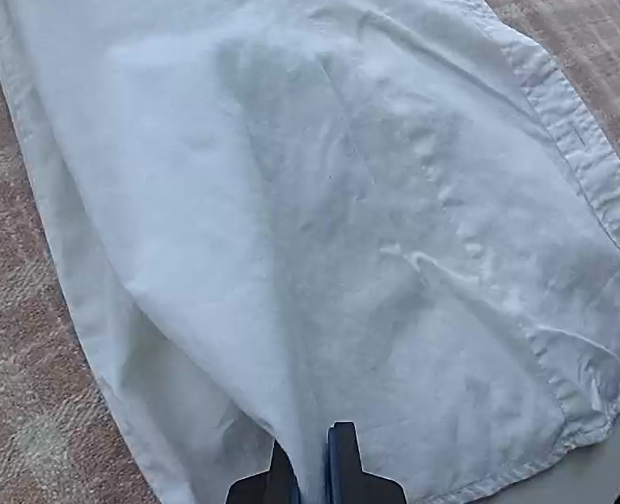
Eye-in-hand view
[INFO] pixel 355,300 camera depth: 15.3 centimetres
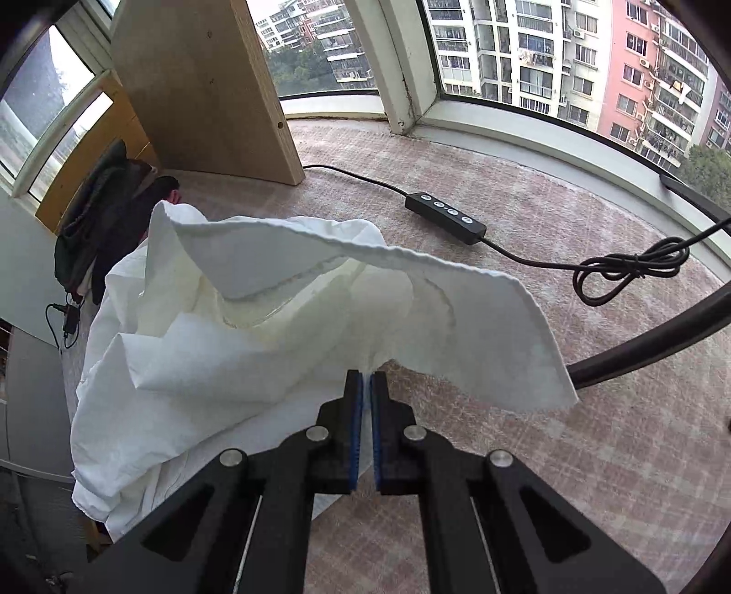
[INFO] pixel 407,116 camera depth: 26.2 centimetres
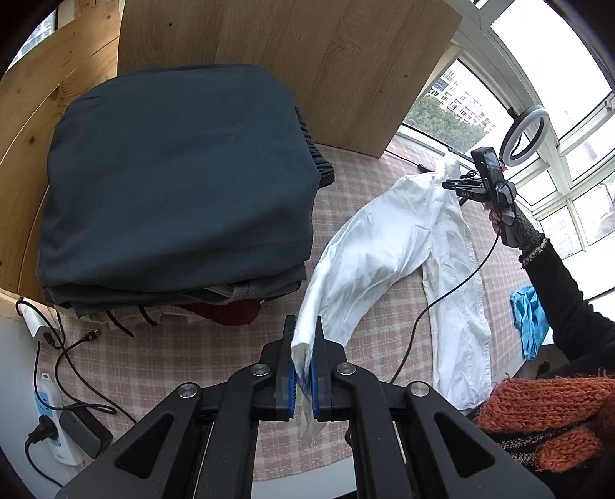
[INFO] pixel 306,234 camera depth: 18.8 centimetres
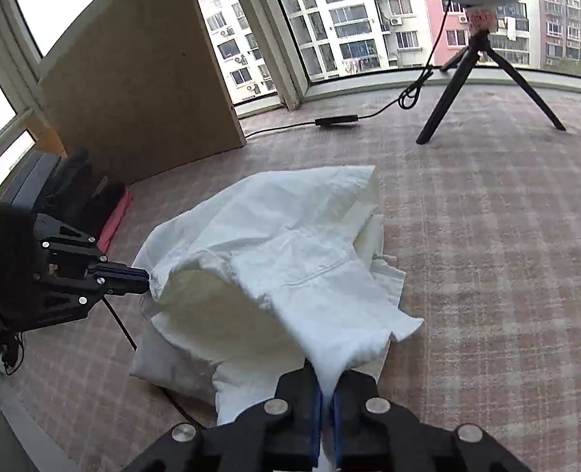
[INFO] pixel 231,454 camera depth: 5.5 centimetres
